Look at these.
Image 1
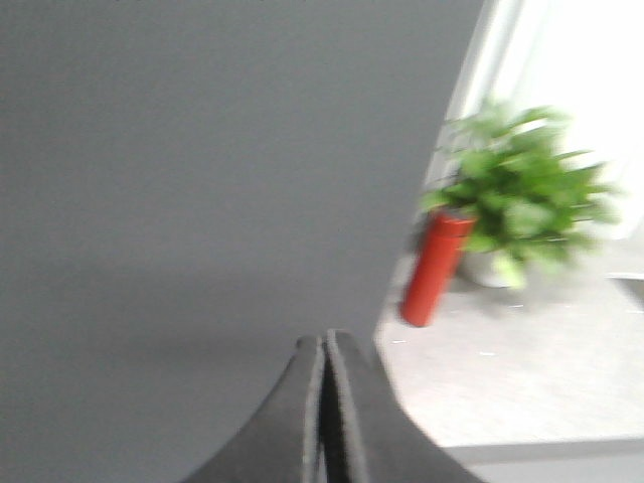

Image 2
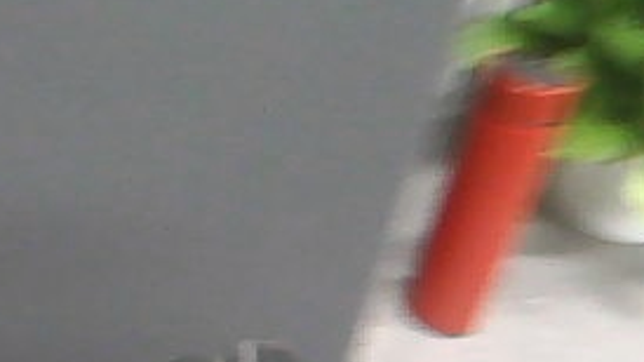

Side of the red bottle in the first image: right.
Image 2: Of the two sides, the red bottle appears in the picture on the right.
